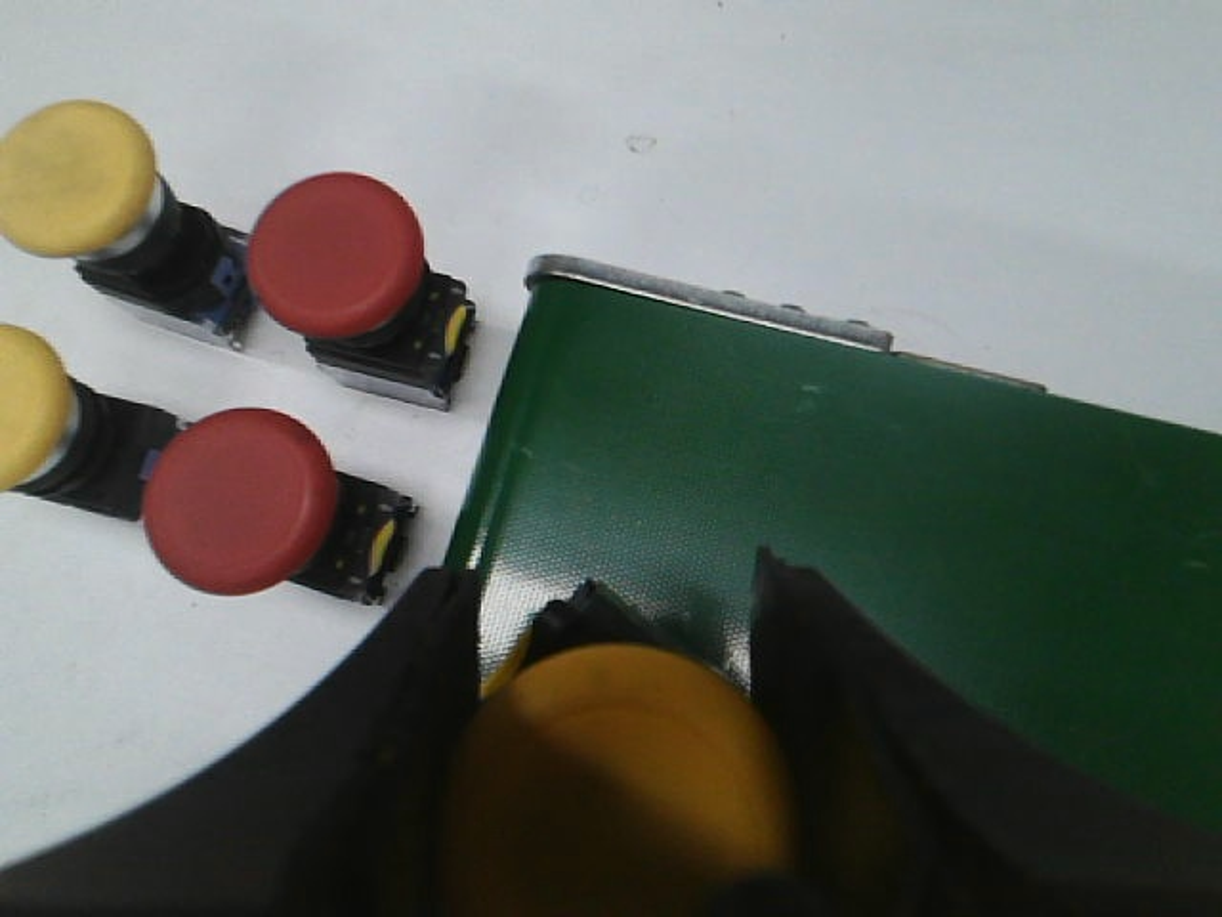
Q: The yellow button at pixel x=79, y=167 is the goal: which vertical direction on screen gets the red button at pixel x=243, y=488 there?
A. up
B. down
A: A
Q: Is the red button at pixel x=243, y=488 less than 2 cm wide from edge to edge?
A. No
B. Yes
A: A
